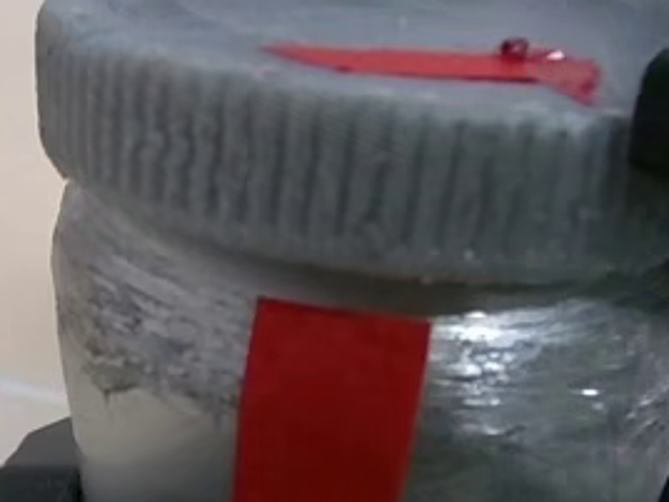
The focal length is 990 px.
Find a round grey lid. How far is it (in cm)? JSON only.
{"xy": [278, 193], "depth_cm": 5.3}
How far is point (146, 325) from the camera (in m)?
0.059
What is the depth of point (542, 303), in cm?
5.6
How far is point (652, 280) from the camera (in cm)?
5.9
